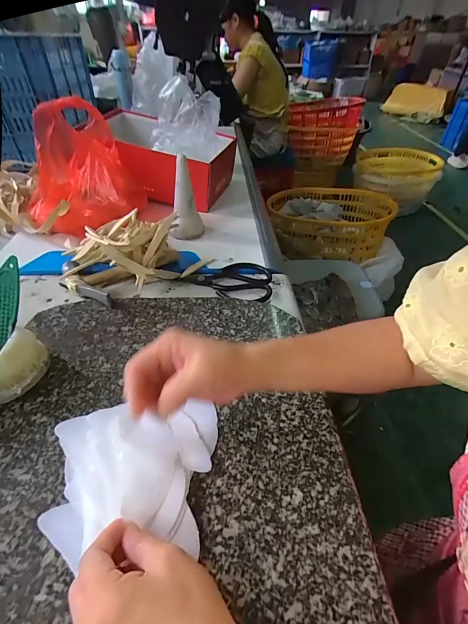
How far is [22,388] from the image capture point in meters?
0.31

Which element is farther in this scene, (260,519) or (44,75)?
(44,75)

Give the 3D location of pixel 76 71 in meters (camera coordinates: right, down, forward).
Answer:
(-0.498, -0.760, 0.961)

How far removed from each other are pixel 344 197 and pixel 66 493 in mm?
1848

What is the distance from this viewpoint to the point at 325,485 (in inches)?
10.81

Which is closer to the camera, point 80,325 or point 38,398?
point 38,398

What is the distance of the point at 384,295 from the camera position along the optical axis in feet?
4.94

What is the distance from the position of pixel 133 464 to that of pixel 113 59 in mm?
1539

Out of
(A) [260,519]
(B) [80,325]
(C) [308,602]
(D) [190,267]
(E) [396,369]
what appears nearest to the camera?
(C) [308,602]

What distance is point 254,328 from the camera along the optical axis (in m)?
0.42

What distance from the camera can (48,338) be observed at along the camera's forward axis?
1.277 ft

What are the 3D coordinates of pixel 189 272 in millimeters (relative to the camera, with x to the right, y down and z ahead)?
(-78, -69, 531)

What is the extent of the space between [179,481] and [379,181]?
8.760ft

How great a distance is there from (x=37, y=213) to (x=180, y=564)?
604 mm

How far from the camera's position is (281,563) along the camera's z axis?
0.23 metres

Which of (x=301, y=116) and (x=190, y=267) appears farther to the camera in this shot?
(x=301, y=116)

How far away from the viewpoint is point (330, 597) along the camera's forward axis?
220mm

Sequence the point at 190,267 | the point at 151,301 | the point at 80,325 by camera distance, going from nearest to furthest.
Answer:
the point at 80,325 → the point at 151,301 → the point at 190,267

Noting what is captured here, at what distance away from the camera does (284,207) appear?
1620 millimetres

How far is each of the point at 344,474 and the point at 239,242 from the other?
17.52 inches

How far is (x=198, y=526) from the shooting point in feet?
0.82

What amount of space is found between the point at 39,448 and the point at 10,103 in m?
0.95

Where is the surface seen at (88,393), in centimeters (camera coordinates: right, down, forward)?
(-15.9, 8.9, 33.3)
